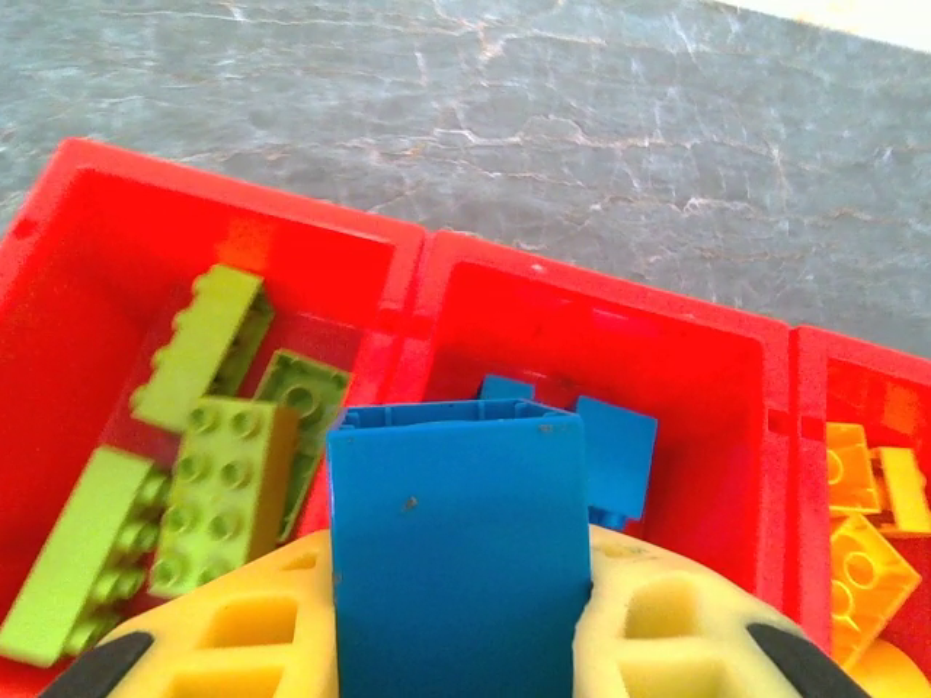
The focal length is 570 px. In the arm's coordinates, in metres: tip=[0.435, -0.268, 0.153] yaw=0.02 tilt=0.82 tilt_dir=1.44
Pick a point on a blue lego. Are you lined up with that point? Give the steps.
Blue lego: at (463, 566)
Spot straight below the gripper: (465, 562)
Gap right in the picture ~ -0.004 m
Gap up in the picture ~ -0.001 m
Picture right, in the arm's axes = (cos(yaw), sin(yaw)) = (cos(0.02), sin(0.02)) = (1.000, 0.020)
Picture up, in the arm's axes = (-sin(yaw), cos(yaw)) = (-0.020, 1.000)
Move = gap right * picture right + gap up * picture up = -0.004 * (1.000, 0.020) + (-0.001) * (-0.020, 1.000) = (-0.004, -0.001) m
Goal = tip + move = (0.435, -0.268) + (-0.004, -0.001) = (0.431, -0.269) m
Distance to move = sqrt((-0.004)**2 + (-0.001)**2) = 0.004 m
Lined up (within 0.02 m)? 0.004 < 0.02, so yes
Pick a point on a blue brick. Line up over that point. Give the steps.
Blue brick: at (496, 386)
Spot straight below the gripper: (465, 562)
Gap right in the picture ~ 0.027 m
Gap up in the picture ~ 0.062 m
Picture right, in the arm's axes = (cos(yaw), sin(yaw)) = (cos(0.02), sin(0.02)) = (1.000, 0.020)
Picture up, in the arm's axes = (-sin(yaw), cos(yaw)) = (-0.020, 1.000)
Move = gap right * picture right + gap up * picture up = 0.027 * (1.000, 0.020) + 0.062 * (-0.020, 1.000) = (0.026, 0.063) m
Goal = tip + move = (0.435, -0.268) + (0.026, 0.063) = (0.461, -0.205) m
Distance to move = sqrt(0.026**2 + 0.063**2) = 0.068 m
Lined up before the move (within 0.02 m)? 0.068 >= 0.02, so no
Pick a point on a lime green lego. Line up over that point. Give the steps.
Lime green lego: at (89, 570)
Spot straight below the gripper: (465, 562)
Gap right in the picture ~ -0.106 m
Gap up in the picture ~ -0.002 m
Picture right, in the arm's axes = (cos(yaw), sin(yaw)) = (cos(0.02), sin(0.02)) = (1.000, 0.020)
Picture up, in the arm's axes = (-sin(yaw), cos(yaw)) = (-0.020, 1.000)
Move = gap right * picture right + gap up * picture up = -0.106 * (1.000, 0.020) + (-0.002) * (-0.020, 1.000) = (-0.106, -0.004) m
Goal = tip + move = (0.435, -0.268) + (-0.106, -0.004) = (0.329, -0.272) m
Distance to move = sqrt((-0.106)**2 + (-0.004)**2) = 0.106 m
Lined up before the move (within 0.02 m)? 0.106 >= 0.02, so no
